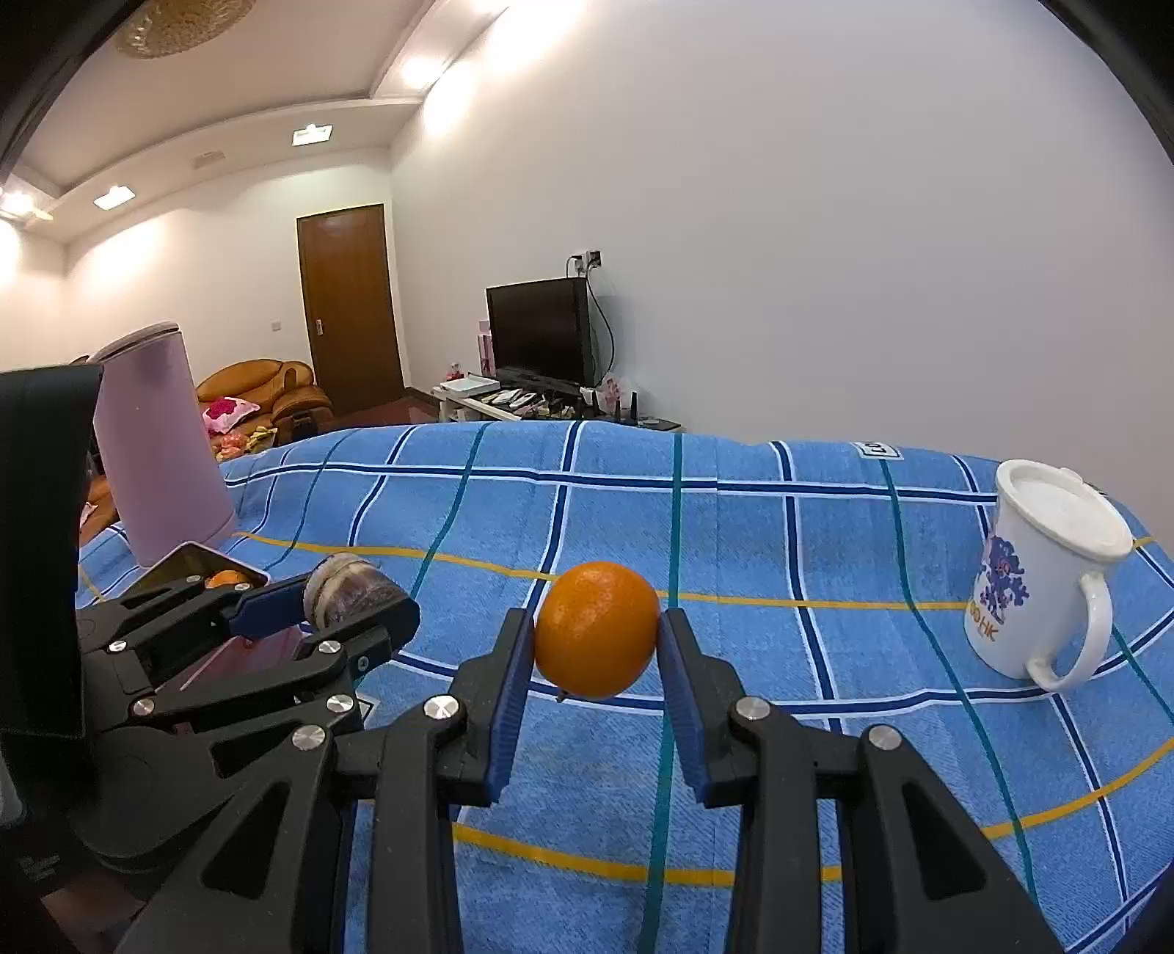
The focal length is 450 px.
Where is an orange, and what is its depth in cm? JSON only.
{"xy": [601, 610], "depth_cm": 11.5}
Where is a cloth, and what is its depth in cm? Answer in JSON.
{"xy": [797, 568], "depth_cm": 25.7}
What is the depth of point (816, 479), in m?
0.272
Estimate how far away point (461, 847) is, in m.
0.125
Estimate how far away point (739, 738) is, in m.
0.072
